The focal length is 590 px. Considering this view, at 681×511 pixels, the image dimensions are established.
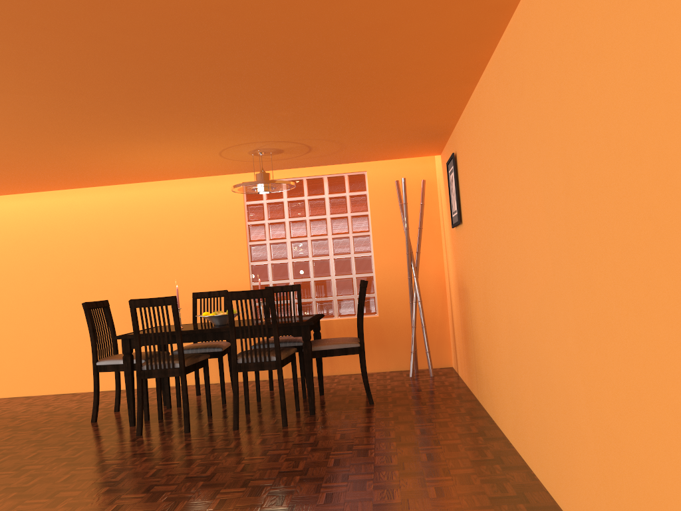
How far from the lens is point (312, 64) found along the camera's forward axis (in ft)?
7.93

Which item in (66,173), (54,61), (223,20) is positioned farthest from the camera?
(66,173)

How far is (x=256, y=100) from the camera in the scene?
9.33ft

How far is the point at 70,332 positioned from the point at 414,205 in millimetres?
3211

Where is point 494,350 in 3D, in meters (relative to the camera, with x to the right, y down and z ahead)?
(0.78, 0.48, 2.99)

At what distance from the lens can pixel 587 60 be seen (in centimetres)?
143

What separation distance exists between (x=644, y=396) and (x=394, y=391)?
2.97 metres

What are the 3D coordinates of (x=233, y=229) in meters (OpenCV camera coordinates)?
(-0.93, -0.23, 5.12)

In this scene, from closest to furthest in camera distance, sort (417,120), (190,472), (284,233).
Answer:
(190,472)
(417,120)
(284,233)

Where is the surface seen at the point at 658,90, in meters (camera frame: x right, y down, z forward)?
(0.59, -0.31, 1.10)

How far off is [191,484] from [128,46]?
5.84ft

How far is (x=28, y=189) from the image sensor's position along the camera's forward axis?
465 centimetres

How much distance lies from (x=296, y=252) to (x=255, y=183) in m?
1.39

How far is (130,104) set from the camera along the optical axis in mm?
2753

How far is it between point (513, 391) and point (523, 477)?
40cm

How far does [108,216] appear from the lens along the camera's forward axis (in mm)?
5195

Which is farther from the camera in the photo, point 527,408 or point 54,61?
point 527,408

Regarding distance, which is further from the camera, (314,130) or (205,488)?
(314,130)

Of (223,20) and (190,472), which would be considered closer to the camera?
(223,20)

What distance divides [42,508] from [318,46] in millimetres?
2141

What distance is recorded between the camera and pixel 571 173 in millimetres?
1614

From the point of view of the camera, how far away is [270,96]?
2791 millimetres

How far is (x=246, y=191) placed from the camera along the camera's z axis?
4085 mm
